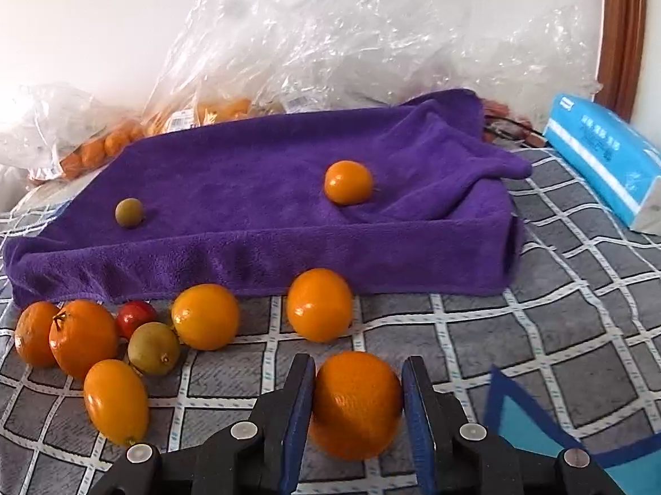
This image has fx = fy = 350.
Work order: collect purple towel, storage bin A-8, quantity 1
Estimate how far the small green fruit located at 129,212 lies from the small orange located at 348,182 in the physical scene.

They're about 17.6 cm apart.

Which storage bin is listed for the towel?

A-8

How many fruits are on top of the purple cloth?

Two

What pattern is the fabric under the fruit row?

Grey with white checks

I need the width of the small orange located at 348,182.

My estimate is 3.5 cm.

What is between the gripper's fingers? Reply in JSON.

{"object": "orange fruit"}

